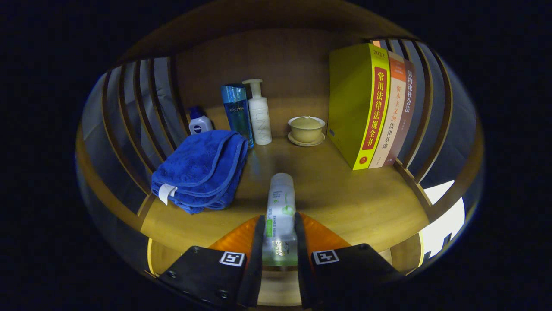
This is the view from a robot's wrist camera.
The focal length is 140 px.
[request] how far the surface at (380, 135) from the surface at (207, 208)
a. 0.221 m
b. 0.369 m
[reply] b
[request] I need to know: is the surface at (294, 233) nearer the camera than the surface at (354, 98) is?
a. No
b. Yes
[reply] b
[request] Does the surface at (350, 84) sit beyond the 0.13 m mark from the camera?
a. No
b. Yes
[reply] b
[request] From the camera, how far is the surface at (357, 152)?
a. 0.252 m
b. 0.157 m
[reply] a
